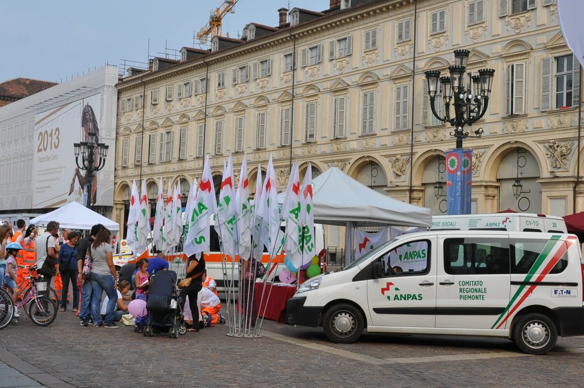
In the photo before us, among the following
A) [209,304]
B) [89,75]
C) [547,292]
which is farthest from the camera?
[89,75]

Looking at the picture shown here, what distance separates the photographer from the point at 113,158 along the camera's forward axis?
61.0 meters

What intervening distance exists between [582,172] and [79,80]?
145 feet

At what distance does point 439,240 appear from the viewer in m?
12.9

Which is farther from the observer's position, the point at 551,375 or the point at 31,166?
the point at 31,166

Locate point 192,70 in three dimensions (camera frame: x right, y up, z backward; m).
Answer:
(-6.35, 7.90, -53.88)

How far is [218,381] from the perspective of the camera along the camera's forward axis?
925cm

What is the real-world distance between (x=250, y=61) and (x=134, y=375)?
40596 millimetres

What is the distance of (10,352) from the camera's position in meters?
11.0

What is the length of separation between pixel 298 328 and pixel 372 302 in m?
2.96

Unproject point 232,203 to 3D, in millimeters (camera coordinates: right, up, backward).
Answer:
(-1012, -170, -14355)

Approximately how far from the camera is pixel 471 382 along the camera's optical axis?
9.76 m

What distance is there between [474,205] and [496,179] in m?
1.38

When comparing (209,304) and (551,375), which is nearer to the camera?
(551,375)

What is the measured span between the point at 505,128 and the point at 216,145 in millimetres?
21112

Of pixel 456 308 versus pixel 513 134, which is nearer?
pixel 456 308

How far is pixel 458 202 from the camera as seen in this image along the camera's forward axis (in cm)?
2176

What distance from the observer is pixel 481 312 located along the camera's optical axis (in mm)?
12753

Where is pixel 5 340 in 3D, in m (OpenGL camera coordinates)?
(-4.21, -2.16, -12.31)

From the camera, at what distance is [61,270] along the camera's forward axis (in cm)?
1721

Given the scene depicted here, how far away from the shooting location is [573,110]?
103 ft

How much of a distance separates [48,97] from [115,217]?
1298cm

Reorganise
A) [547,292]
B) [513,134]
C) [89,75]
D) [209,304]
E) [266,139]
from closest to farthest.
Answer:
[547,292]
[209,304]
[513,134]
[266,139]
[89,75]
